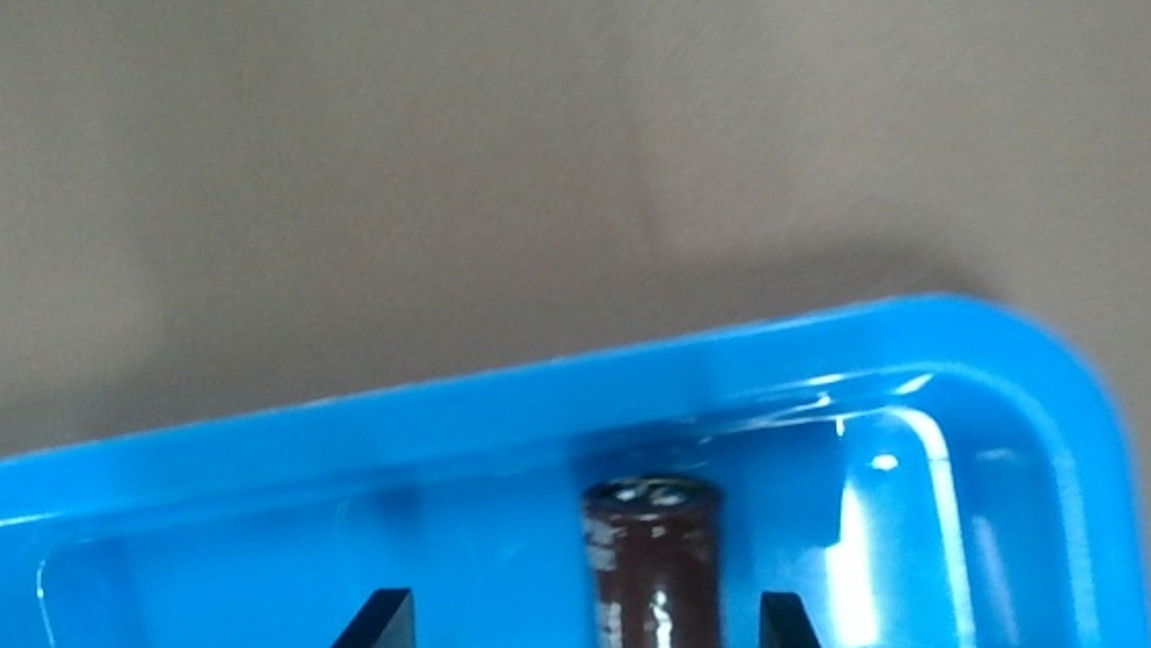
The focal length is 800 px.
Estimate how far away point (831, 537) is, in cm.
17.3
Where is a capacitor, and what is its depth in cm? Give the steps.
Pixel: (656, 640)
Edges: (601, 646), (722, 643)
Size in pixels = sqrt((722 - 601)**2 + (646 - 643)**2) = 121 px
True size ~ 2.4 cm
Distance from the camera = focal length * true size / size in pixels = 800 * 2.4 / 121 = 15.9 cm
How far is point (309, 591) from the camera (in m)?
0.183
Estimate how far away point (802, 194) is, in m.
0.170
